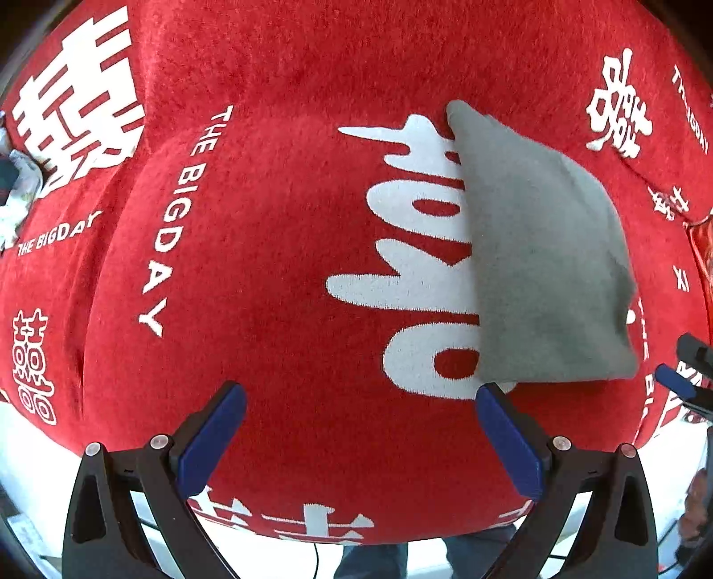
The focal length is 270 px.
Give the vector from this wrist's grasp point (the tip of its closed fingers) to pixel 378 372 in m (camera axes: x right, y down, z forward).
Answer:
(0.015, 0.015, 0.065)

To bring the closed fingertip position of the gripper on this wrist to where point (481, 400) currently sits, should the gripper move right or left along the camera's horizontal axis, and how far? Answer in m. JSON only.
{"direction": "right", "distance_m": 0.051}

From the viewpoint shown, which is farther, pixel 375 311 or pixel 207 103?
pixel 207 103

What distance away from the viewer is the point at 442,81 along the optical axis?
9.05 inches

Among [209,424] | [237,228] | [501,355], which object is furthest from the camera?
[237,228]

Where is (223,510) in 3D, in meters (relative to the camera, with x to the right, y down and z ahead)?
(-0.125, 0.192, 0.179)

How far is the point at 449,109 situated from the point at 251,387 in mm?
346

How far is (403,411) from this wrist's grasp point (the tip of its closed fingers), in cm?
8.2

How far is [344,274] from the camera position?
0.213 meters

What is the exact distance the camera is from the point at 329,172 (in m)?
0.242

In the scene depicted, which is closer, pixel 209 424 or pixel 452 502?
pixel 209 424

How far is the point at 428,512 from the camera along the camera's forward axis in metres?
0.186

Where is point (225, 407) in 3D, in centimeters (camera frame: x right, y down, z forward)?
(-5.2, 4.1, 9.3)

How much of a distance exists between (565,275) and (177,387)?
13.30 inches

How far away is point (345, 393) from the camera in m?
0.192

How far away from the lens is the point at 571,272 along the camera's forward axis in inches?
7.21

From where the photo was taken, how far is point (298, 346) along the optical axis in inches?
7.79

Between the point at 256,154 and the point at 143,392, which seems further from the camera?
the point at 256,154

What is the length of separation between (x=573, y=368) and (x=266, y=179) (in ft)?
1.088

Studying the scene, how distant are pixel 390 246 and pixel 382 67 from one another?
215mm

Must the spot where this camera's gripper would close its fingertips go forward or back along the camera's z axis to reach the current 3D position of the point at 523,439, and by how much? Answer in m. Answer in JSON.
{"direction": "back", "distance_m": 0.063}

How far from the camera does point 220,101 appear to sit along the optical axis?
255 mm

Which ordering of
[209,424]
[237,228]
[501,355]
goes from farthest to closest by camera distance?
[237,228]
[501,355]
[209,424]

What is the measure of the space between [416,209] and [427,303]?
3.42 inches

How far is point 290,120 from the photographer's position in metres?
0.266

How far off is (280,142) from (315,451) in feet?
0.983

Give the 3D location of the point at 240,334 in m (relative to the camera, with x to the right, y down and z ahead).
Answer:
(-0.091, 0.024, 0.198)
